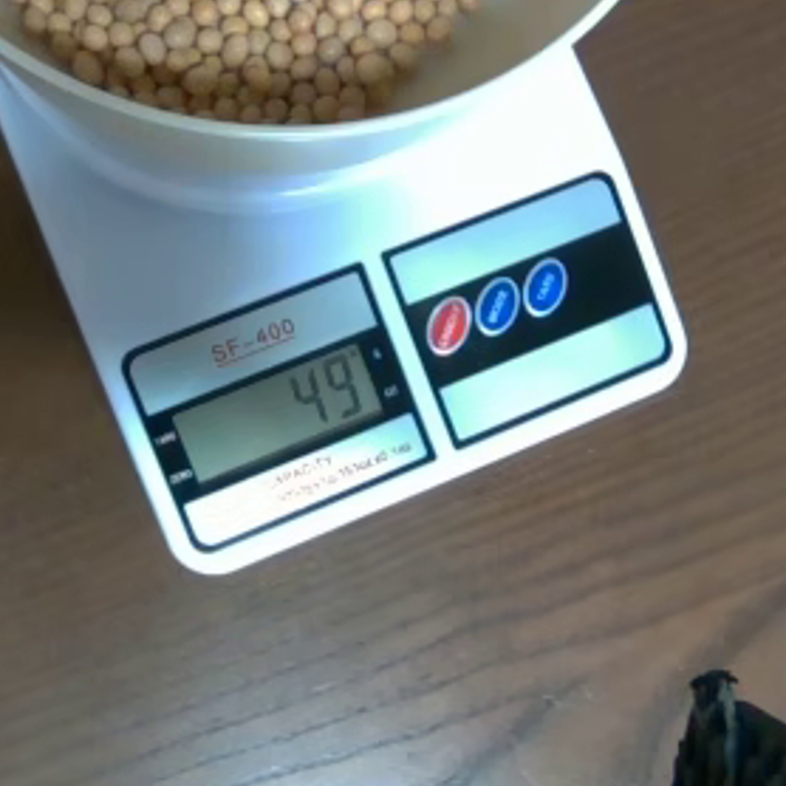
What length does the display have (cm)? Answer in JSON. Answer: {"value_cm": 5.2}
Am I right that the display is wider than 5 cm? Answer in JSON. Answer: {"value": false}
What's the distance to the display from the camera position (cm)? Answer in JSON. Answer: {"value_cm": 24.4}
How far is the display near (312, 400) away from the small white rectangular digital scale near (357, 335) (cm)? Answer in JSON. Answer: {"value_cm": 2.1}
